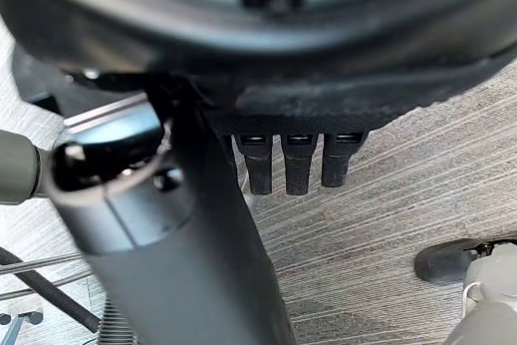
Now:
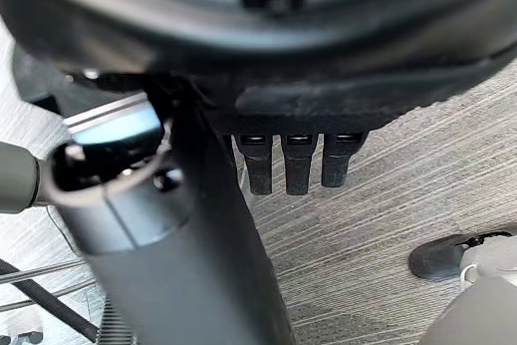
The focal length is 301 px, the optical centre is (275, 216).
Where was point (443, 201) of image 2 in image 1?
[454, 204]
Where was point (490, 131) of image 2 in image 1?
[507, 133]
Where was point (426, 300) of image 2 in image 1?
[430, 303]
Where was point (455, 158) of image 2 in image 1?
[469, 160]
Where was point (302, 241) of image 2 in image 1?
[306, 237]
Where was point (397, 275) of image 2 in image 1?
[402, 277]
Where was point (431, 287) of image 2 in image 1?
[436, 290]
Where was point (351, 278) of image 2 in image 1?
[354, 277]
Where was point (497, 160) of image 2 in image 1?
[512, 164]
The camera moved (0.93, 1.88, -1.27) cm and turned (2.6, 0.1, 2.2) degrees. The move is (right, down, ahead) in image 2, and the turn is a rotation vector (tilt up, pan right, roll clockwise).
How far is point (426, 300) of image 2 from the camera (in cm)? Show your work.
In image 1: (430, 303)
Lens distortion: small
Without the rotation = (430, 303) rotated by (-2.6, -0.1, -2.2) degrees = (435, 312)
Parallax in y = 312 - 300 = 12 px
Pixels from centre = 312 - 216 = 96 px
Depth = (focal length × move down - pixels from centre × move ahead) / parallax = (301 × 1.88 - 96 × (-1.27)) / 12 = (565.88 - (-121.92)) / 12 = 687.8 / 12 = 57.3 cm
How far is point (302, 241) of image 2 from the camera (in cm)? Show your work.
In image 1: (306, 237)
Lens distortion: small
Without the rotation = (306, 237) rotated by (-2.6, -0.1, -2.2) degrees = (307, 250)
Parallax in y = 250 - 241 = 9 px, too small to triangulate
Depth by eye ≈ 71.2 cm
